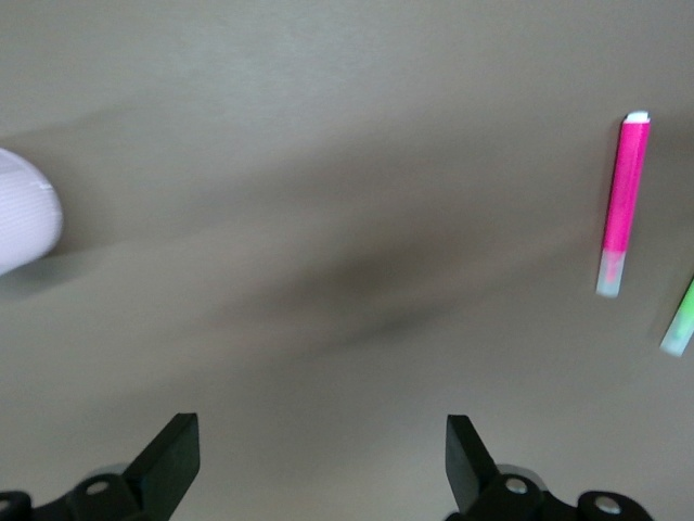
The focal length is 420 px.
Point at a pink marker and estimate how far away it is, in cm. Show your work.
Pixel: (637, 124)
Opposite edges: (605, 295), (638, 112)
Span in the image = sqrt((638 - 605)^2 + (295 - 112)^2) = 186 px
Actual span: about 13.1 cm
Distance = focal length * actual span / span in the image = 420 * 13.1 / 186 = 29.6 cm
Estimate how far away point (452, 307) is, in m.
0.32
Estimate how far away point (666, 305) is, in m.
0.33
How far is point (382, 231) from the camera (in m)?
0.30
